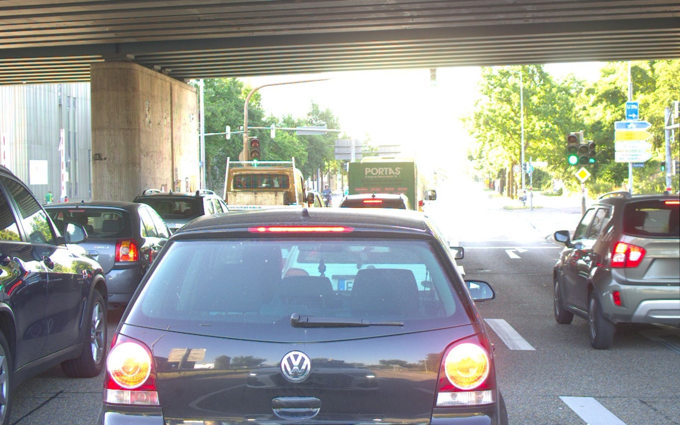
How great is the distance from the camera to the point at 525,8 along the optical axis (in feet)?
78.6

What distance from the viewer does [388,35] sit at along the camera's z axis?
2946cm

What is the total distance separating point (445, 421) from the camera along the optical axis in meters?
4.37

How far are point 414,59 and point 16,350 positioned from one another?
89.6 ft

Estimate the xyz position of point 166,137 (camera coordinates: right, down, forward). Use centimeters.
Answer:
(-458, -187, 3255)

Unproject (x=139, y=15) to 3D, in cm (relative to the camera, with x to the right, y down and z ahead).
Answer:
(-390, -377, 2392)

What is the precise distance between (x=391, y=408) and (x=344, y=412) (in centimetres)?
17

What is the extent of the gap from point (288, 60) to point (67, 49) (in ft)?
20.2

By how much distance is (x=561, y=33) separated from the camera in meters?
28.4

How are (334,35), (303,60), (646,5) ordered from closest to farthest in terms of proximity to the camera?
(646,5) → (334,35) → (303,60)

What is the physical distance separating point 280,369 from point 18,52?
28952 millimetres

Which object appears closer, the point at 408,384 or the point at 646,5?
the point at 408,384

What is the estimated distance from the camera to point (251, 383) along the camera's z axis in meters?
4.34

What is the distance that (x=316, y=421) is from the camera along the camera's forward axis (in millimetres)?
4390

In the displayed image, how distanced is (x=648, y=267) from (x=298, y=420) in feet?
24.9

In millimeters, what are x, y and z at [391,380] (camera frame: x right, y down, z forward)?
(193, 614, 4350)

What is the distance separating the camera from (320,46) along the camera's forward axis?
30.1 meters

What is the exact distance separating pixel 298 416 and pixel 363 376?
27 centimetres

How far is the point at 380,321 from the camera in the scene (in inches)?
176

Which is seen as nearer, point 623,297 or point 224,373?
point 224,373

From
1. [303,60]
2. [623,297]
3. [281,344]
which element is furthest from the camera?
[303,60]

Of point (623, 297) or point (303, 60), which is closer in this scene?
point (623, 297)

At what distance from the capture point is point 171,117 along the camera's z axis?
33.1 m
